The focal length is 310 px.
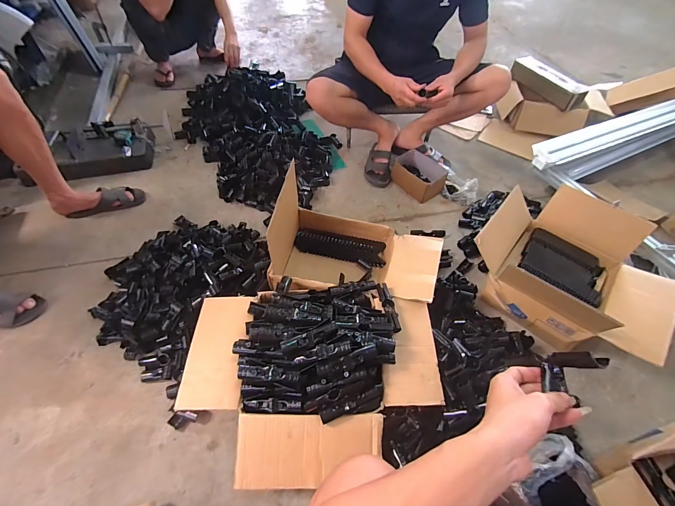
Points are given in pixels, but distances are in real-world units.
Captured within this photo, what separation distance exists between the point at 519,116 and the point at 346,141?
86.5 cm

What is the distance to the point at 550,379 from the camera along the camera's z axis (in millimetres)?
395

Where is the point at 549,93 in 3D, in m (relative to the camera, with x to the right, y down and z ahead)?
(0.986, -0.742, 1.431)

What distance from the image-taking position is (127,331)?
2.763 feet

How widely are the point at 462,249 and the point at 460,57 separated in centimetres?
68.2

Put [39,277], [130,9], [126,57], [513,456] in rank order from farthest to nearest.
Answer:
[126,57]
[130,9]
[39,277]
[513,456]

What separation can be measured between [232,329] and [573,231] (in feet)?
3.434

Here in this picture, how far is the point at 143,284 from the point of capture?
0.907 metres

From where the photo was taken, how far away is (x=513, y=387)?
365 mm

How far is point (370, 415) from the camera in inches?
26.50

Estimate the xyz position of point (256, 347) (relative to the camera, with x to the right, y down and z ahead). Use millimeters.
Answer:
(-175, 204, 692)

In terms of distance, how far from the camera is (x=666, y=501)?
69.7 centimetres

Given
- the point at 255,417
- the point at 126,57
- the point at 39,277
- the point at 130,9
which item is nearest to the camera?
the point at 255,417

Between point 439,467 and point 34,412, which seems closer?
point 439,467

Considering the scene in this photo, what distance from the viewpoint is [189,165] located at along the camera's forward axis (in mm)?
1283

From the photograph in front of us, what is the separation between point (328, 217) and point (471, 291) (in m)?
0.488

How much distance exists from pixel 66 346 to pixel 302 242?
70.2 centimetres

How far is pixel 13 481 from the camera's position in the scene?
26.91 inches

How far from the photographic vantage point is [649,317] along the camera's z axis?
0.842 meters

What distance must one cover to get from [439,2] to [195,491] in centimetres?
155.3

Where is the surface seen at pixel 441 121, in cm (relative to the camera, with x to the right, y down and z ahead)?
(43.4, -54.6, 128.4)

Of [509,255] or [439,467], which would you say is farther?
[509,255]

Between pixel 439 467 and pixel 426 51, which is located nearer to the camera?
pixel 439 467
